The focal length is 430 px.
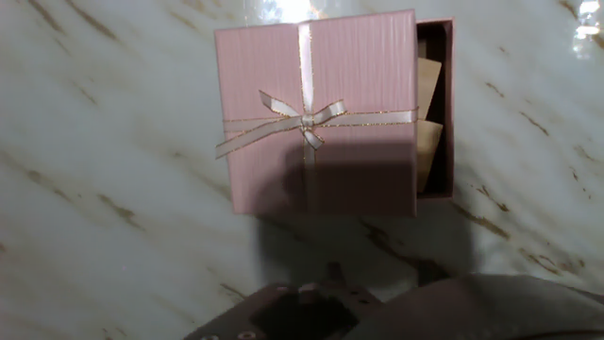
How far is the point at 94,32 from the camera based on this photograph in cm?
38.7

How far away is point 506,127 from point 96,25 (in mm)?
392

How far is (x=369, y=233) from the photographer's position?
434mm

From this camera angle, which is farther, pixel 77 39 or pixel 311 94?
pixel 77 39

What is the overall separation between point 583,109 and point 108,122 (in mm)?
452

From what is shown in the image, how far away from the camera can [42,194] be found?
1.371 feet

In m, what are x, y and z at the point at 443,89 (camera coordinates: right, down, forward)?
(0.118, -0.072, 0.375)

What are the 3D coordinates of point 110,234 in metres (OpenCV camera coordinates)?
(-0.197, 0.063, 0.429)

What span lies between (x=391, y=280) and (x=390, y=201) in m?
0.151

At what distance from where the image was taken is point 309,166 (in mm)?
332

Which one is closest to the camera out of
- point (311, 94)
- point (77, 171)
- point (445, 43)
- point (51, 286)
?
point (311, 94)

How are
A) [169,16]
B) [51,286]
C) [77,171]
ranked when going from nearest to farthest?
1. [169,16]
2. [77,171]
3. [51,286]

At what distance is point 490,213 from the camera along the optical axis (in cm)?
43.0

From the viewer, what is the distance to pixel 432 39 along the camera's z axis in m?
0.385

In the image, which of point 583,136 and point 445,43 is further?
point 583,136

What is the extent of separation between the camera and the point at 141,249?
17.05 inches

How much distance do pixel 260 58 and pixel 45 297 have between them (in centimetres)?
34.1

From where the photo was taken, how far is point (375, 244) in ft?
1.431

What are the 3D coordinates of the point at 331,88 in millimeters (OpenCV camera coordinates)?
(18, -62, 315)

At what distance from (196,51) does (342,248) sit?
0.780 feet

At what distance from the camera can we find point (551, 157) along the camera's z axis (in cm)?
41.8

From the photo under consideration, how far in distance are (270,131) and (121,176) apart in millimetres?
177
